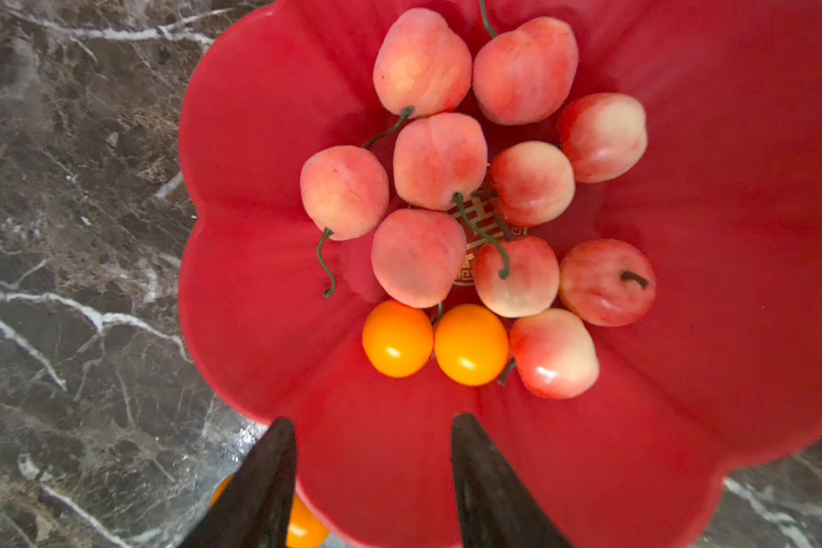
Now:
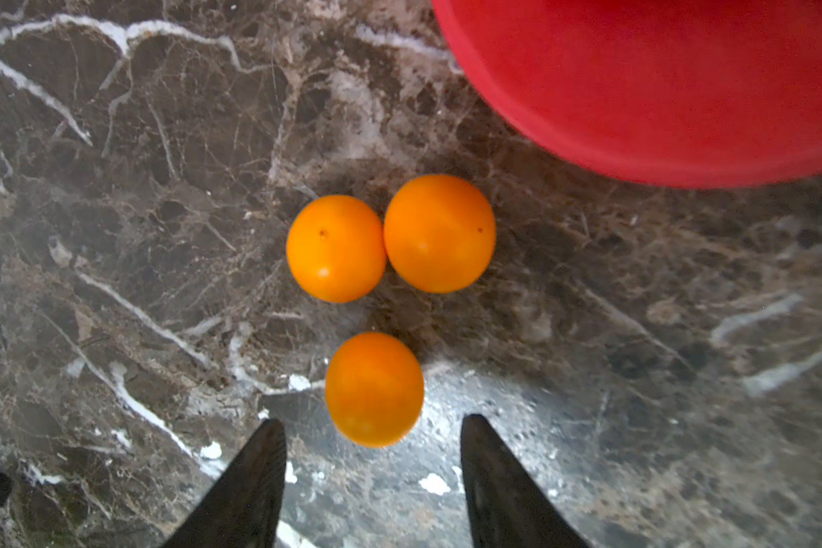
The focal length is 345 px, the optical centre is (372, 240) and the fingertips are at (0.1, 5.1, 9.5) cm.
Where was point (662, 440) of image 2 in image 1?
out of view
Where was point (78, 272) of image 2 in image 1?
[42, 485]
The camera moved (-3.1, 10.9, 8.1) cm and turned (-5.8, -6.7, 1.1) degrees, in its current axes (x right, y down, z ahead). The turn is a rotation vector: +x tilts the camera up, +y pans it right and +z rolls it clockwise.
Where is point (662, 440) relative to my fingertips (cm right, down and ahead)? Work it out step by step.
Match in image 1: out of view, so can't triangulate
Depth by eye ≈ 10.9 cm
Right of the camera ≈ 9.2 cm
Down from the camera ≈ 5.9 cm
From the fingertips = (right, down, depth) - fingertips = (9.2, 5.9, 10.9) - (0.1, 5.1, 9.5) = (9.1, 0.8, 1.4) cm
Would the fingertips close on that exact spot? no
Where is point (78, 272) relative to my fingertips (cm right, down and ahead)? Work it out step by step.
Match in image 1: (42, 485)
Lens distortion: small, but non-square pixels can throw off triangulation
Depth by eye ≈ 17.1 cm
Right of the camera ≈ -14.7 cm
Down from the camera ≈ 1.5 cm
From the fingertips = (right, down, depth) - fingertips = (-14.7, 1.5, 17.1) - (0.1, 5.1, 9.5) = (-14.8, -3.6, 7.6) cm
Would the fingertips close on that exact spot? no
